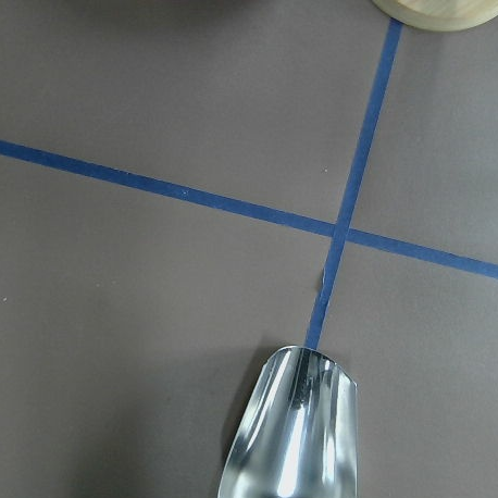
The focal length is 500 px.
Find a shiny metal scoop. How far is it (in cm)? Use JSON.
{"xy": [290, 470], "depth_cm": 35.1}
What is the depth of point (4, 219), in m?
0.356
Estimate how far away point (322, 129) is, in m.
0.363
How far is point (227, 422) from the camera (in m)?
0.373
